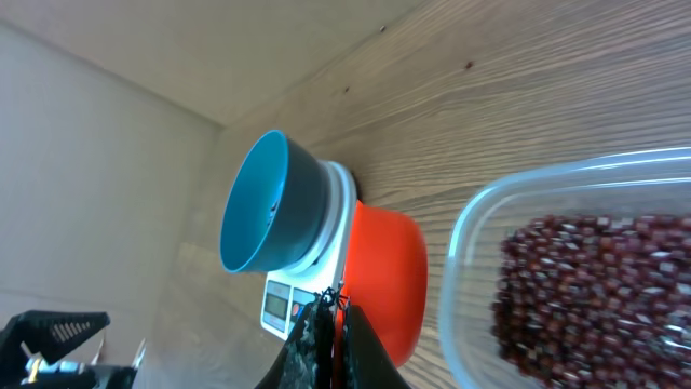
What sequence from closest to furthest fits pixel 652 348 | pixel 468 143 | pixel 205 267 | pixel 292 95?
pixel 652 348 → pixel 468 143 → pixel 292 95 → pixel 205 267

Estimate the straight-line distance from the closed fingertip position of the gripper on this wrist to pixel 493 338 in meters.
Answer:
0.132

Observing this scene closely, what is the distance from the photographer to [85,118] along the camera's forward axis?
0.947 metres

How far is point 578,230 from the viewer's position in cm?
18.2

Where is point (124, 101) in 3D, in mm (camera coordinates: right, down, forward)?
(-620, -261, 990)

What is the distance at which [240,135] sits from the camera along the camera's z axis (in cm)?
93.9

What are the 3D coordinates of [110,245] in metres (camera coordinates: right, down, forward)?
(-0.661, 0.151, 0.991)

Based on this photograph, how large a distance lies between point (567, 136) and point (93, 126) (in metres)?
1.114

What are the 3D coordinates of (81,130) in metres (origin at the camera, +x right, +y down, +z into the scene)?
(-0.709, -0.170, 0.943)

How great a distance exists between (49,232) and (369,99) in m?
0.956

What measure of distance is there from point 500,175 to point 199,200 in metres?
0.975

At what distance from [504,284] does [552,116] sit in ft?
0.440

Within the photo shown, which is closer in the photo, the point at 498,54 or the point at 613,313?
the point at 613,313

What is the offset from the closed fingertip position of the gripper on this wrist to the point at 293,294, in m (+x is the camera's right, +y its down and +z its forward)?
(-0.059, 0.086, 0.321)

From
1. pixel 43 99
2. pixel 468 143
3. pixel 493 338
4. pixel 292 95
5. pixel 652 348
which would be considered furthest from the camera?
pixel 43 99

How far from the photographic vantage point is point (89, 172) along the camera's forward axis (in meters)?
0.958

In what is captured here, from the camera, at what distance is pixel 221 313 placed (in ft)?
2.062

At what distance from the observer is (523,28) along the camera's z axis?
11.81 inches

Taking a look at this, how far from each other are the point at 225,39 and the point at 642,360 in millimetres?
702

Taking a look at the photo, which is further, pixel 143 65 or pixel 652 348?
pixel 143 65

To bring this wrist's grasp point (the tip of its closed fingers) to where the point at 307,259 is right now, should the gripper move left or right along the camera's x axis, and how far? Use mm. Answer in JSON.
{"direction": "left", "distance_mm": 39}

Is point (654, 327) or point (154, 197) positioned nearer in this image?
point (654, 327)

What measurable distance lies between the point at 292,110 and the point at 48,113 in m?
0.704

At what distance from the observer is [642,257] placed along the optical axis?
16.1cm

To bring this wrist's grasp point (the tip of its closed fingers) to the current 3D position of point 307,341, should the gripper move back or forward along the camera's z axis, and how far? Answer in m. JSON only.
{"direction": "back", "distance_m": 0.026}

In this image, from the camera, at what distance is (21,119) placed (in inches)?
34.62

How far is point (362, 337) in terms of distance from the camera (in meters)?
0.072
